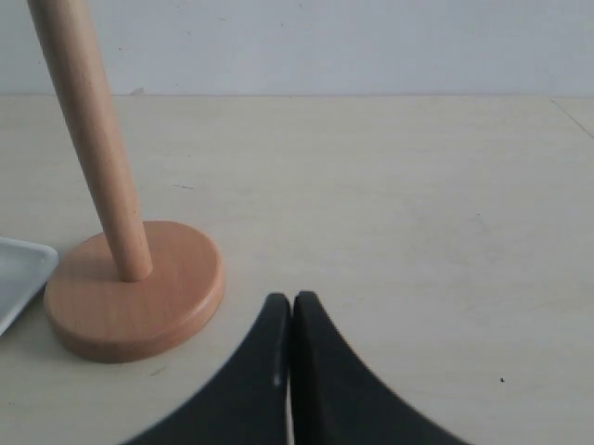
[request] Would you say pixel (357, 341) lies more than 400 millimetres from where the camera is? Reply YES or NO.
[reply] NO.
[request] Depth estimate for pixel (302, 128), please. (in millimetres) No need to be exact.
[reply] Around 580 millimetres.
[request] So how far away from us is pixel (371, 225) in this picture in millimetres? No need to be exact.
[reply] 419 millimetres from the camera.
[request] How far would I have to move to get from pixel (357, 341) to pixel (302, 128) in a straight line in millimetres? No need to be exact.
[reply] They're about 328 millimetres apart.
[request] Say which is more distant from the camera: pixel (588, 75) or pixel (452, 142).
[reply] It would be pixel (588, 75).
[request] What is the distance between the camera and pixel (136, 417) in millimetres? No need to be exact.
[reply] 274 millimetres or so.
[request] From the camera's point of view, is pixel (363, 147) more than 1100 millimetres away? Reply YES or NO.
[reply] NO.
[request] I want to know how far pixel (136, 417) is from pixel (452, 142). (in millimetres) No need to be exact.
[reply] Roughly 439 millimetres in a straight line.
